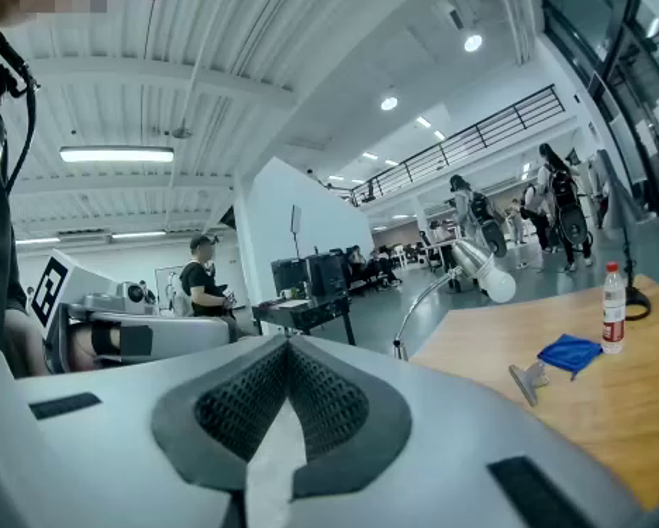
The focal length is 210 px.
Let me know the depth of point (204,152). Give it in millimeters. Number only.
2289

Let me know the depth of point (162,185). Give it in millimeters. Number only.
2458

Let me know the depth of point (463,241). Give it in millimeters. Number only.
361

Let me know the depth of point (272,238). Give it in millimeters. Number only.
3255

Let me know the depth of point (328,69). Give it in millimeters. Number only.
1362

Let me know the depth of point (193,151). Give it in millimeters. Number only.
2168

